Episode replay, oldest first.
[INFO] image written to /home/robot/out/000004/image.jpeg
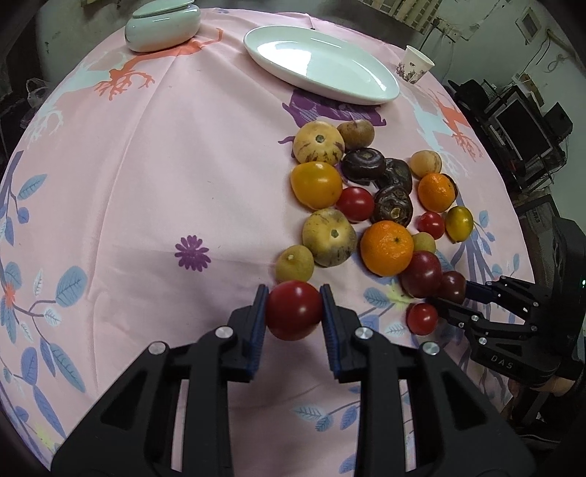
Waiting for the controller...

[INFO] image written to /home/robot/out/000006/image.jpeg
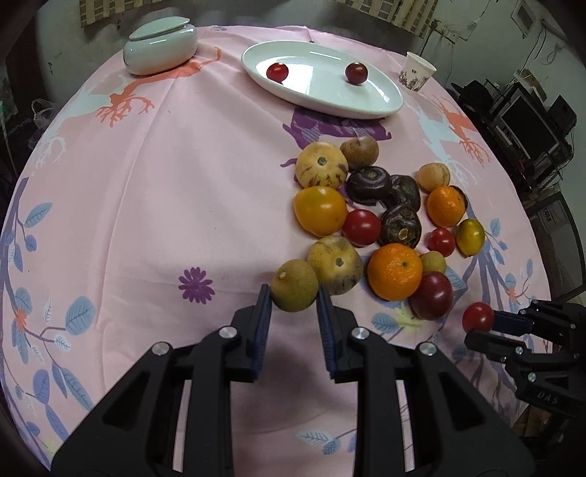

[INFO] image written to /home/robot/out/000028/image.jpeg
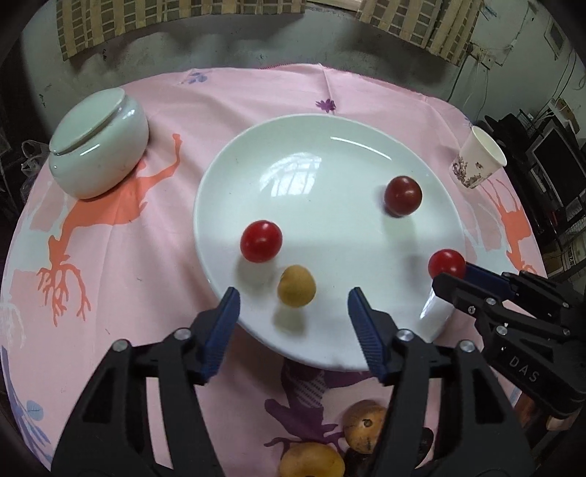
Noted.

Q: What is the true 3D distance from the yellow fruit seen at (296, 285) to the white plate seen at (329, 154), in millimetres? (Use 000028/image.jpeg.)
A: around 161 mm
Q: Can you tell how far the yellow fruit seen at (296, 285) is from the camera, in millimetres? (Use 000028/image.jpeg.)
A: around 138 mm
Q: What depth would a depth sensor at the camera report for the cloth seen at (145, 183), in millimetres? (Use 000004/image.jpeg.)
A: around 153 mm
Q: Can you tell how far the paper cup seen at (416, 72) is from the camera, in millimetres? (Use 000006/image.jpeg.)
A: around 320 mm
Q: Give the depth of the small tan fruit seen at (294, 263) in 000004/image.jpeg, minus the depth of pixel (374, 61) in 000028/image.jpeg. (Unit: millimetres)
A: -519 mm
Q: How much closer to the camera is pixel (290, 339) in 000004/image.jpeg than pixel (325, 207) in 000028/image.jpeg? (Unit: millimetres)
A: 100 mm
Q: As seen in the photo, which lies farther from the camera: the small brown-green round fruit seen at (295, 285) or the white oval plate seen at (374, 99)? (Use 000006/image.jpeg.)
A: the white oval plate
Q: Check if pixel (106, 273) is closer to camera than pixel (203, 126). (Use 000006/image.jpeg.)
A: yep
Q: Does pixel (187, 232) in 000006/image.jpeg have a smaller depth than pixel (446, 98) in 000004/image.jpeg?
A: yep
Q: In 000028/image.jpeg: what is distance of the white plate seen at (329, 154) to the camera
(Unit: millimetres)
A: around 238 mm
